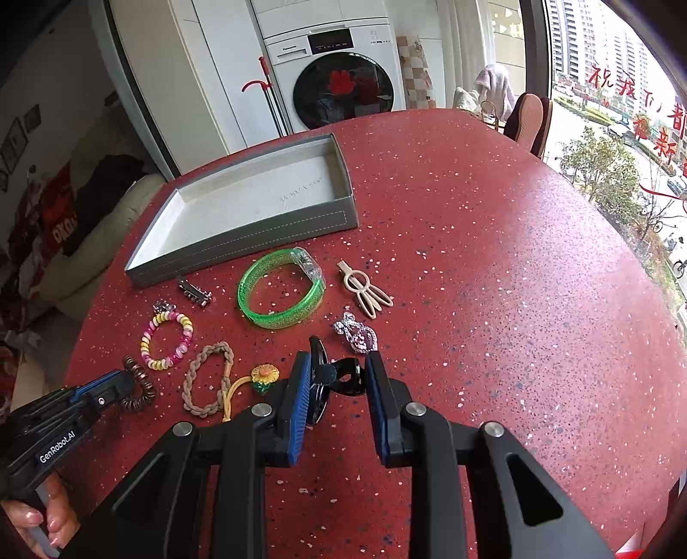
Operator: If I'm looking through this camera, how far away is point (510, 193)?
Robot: The depth is 242 mm.
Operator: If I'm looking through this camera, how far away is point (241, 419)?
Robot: The depth is 69 mm.
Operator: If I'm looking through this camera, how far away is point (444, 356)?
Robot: The depth is 158 mm.
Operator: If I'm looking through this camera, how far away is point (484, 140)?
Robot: The depth is 338 mm.
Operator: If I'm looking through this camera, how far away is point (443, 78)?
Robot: The depth is 997 mm.
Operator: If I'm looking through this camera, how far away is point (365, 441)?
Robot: The depth is 136 mm.
